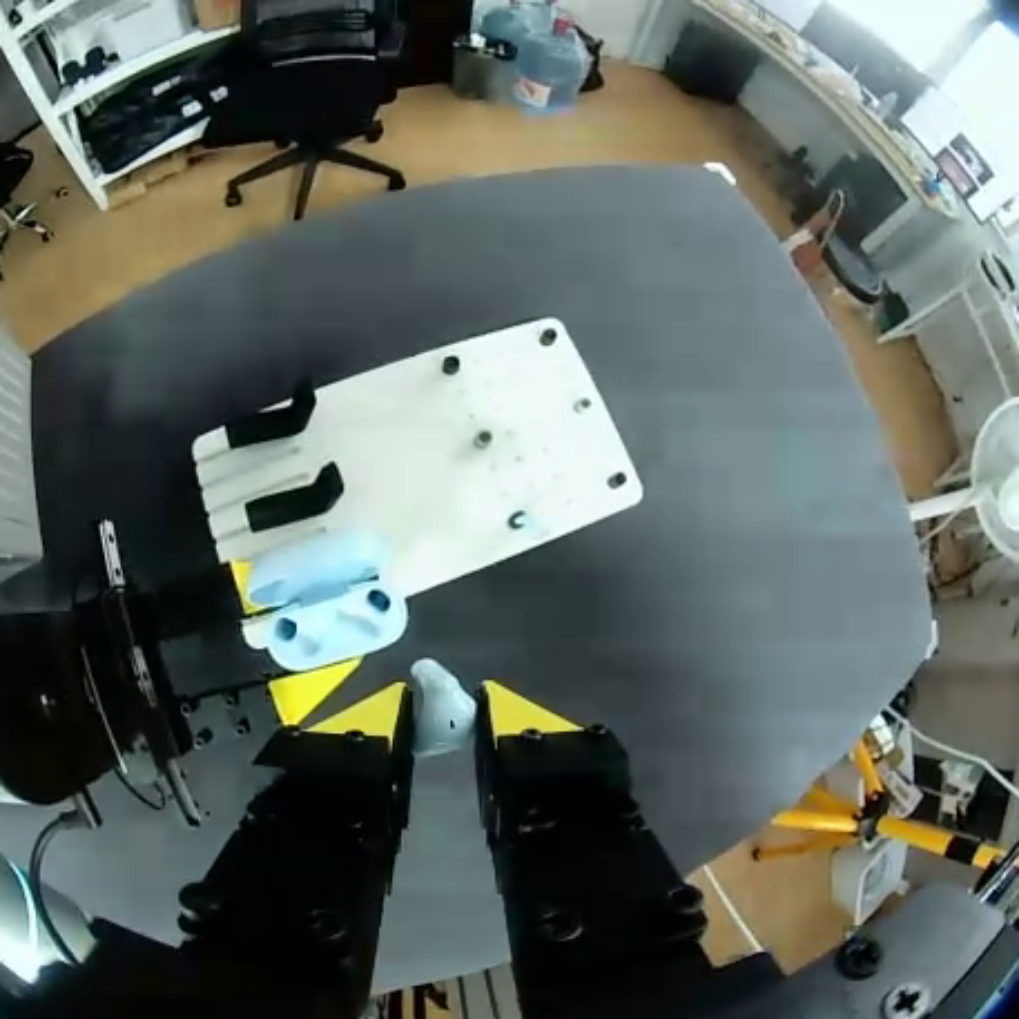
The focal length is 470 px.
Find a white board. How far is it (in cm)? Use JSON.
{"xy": [433, 489], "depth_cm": 31.7}
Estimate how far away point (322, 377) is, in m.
0.329
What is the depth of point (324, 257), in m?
0.349
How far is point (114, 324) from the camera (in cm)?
32.4
